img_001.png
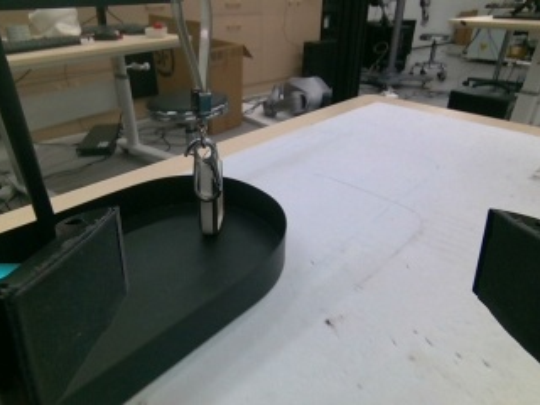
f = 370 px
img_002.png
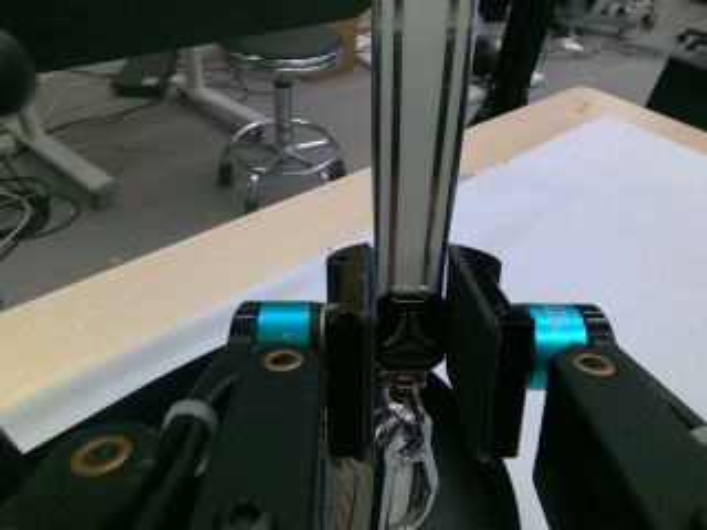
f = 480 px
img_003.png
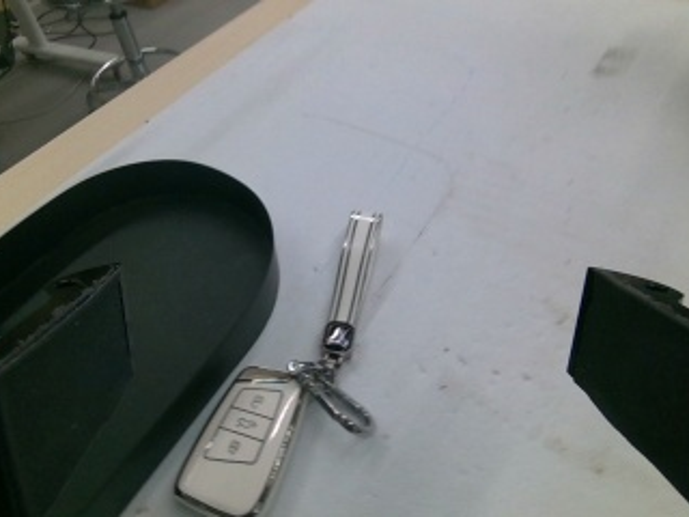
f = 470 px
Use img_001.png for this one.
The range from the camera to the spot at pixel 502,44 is 3.85 m.
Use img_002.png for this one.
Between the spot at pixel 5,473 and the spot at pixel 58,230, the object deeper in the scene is the spot at pixel 58,230.
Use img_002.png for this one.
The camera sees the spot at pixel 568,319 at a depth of 0.07 m.
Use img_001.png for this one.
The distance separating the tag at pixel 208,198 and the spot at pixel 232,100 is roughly 2.25 m.
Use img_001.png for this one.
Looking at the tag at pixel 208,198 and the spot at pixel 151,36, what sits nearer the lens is the tag at pixel 208,198.
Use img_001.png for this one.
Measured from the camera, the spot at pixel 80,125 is 2.38 m away.
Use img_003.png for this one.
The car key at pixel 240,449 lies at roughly 0.20 m from the camera.
